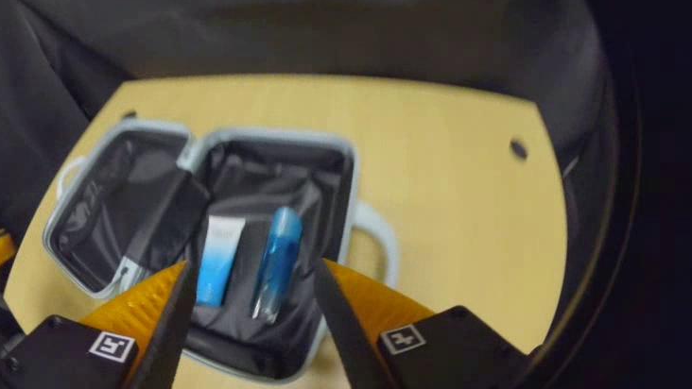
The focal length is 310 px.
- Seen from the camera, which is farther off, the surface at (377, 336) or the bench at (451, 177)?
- the bench at (451, 177)
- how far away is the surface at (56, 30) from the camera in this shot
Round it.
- about 13 inches
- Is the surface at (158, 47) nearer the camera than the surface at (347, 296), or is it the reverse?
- the surface at (347, 296)
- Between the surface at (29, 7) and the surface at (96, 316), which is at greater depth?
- the surface at (29, 7)
